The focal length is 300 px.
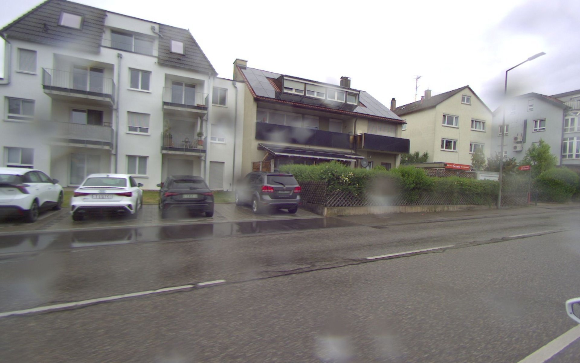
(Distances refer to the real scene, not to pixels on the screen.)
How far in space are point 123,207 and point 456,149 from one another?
117 ft

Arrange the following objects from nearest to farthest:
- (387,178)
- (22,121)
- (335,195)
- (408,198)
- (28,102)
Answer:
1. (335,195)
2. (387,178)
3. (408,198)
4. (22,121)
5. (28,102)

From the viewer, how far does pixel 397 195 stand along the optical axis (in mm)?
14326

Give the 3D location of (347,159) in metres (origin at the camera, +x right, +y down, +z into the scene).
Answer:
(4.80, -2.03, 25.85)

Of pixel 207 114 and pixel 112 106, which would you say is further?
pixel 207 114

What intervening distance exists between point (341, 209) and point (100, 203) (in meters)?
8.61

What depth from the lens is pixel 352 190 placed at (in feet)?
40.8

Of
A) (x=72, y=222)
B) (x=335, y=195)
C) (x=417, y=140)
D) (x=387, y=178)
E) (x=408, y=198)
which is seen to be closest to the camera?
(x=72, y=222)

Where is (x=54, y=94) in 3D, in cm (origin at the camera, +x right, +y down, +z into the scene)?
(-1406, -508, 1761)

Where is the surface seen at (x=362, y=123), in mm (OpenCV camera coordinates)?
(6192, -5092, 26172)

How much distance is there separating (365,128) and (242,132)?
11.0 metres

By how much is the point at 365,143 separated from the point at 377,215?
44.4 feet

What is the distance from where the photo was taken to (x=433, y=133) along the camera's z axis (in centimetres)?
3342

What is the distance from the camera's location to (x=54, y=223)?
8395 millimetres

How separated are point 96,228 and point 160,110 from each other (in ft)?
45.6

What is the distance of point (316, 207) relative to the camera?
12704mm

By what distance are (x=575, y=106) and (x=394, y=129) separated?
24921 millimetres

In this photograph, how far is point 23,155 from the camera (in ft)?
66.4

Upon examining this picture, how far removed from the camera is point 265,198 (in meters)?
11.4

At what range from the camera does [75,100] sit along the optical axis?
19.1 metres

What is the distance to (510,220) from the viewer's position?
12118 mm

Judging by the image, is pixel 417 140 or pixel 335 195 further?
pixel 417 140

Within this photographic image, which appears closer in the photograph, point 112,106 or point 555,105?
point 112,106
